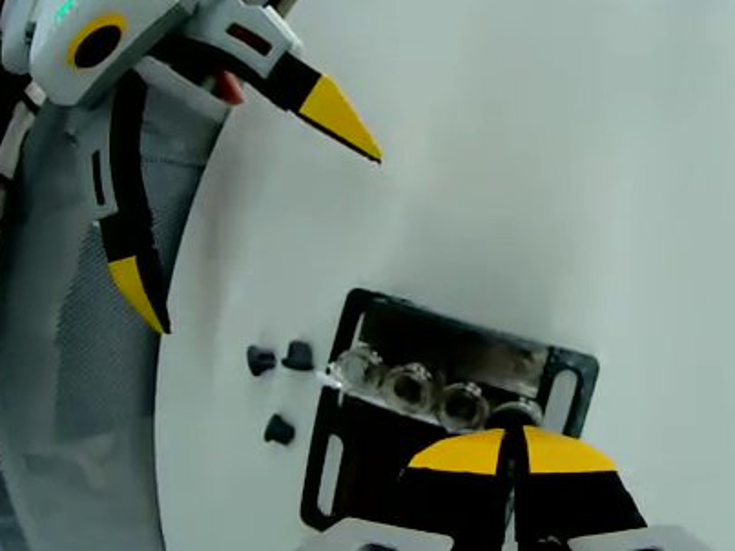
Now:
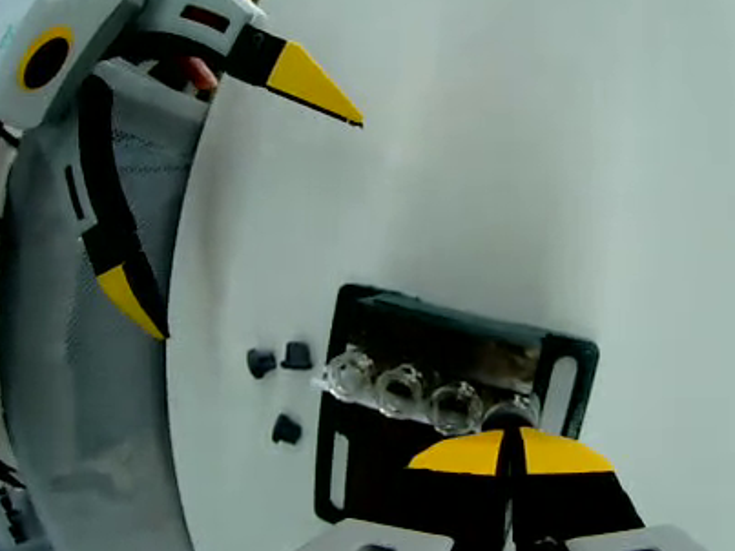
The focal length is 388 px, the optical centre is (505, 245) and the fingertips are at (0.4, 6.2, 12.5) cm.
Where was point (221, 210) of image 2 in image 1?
[232, 209]
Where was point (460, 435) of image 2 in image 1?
[463, 433]
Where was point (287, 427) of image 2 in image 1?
[280, 427]
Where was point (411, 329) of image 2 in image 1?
[420, 331]
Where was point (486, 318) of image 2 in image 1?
[489, 328]
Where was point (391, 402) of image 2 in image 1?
[396, 401]
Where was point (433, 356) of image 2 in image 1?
[439, 358]
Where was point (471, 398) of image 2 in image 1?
[478, 399]
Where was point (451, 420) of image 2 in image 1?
[456, 420]
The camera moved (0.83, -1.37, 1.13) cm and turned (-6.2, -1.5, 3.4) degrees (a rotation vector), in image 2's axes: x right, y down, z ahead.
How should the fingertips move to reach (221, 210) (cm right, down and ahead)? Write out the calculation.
Same point in image 1: (232, 209)
Lens distortion: too large to triangulate
Depth: about 21.4 cm
Right of the camera: about -19.6 cm
Down from the camera: about -2.4 cm
Offset = (right, down, depth) - fingertips = (-19.6, -2.4, 21.4) - (0.4, 6.2, 12.5) = (-20.0, -8.6, 8.9) cm
If I closed now, would that point be between the fingertips? no
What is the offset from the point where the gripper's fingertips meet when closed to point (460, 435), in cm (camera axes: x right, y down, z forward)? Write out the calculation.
Same point in image 1: (463, 433)
Lens distortion: significant, but it mostly cancels in the depth
Corrected for the turn = (463, 433) rotated by (6.2, 1.5, -3.4) degrees = (484, 385)
Disparity in y = 385 - 435 = -50 px
Pixels from centre = 385 - 245 = 140 px
Depth = (focal length * move down - pixels from centre * move ahead) / disparity = (388 * (-1.37) - 140 * 1.13) / (-50) = (-531.56 - 158.2) / (-50) = -689.76 / (-50) = 13.8 cm
Right of the camera: about -1.8 cm
Down from the camera: about 7.4 cm
Offset = (right, down, depth) - fingertips = (-1.8, 7.4, 13.8) - (0.4, 6.2, 12.5) = (-2.2, 1.2, 1.3) cm
If I closed now, would that point be between the fingertips? maybe
